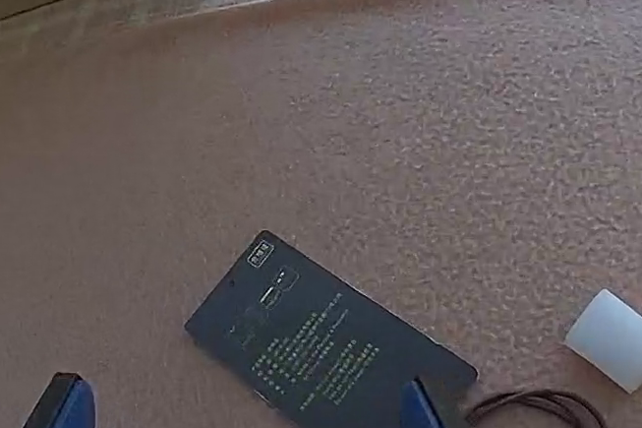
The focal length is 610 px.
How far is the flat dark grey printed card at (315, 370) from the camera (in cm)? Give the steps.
Actual size ≈ 5.0 cm
Edges: (280, 414), (373, 300)
Size in pixels = √((373 − 280)² + (414 − 300)²) = 147 px
Depth = focal length × actual size ÷ size in pixels = 610 × 5.0 ÷ 147 = 20.7 cm
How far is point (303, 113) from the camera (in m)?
0.249
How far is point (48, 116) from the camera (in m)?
0.327
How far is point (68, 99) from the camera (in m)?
0.325
